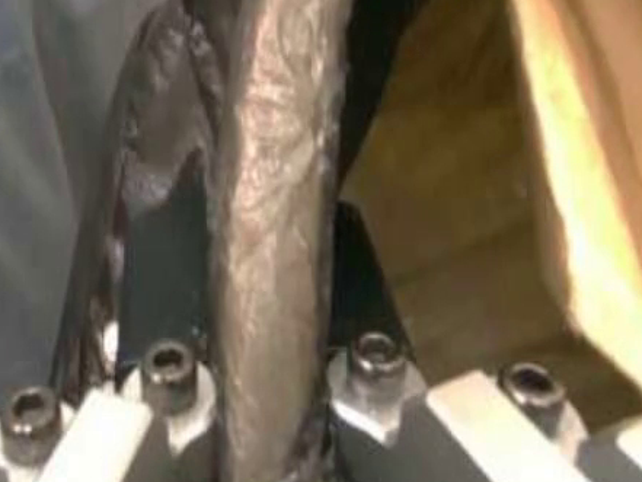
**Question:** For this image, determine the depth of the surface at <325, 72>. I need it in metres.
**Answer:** ~0.105 m.

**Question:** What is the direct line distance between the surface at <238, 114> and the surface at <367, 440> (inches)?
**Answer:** ~1.5 in.

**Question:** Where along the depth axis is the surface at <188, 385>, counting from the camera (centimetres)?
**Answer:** ~10.0 cm.

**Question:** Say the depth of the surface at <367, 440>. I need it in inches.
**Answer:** ~4.0 in.

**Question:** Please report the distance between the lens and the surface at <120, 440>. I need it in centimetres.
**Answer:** ~8.6 cm.

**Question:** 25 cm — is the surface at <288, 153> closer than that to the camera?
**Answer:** Yes.

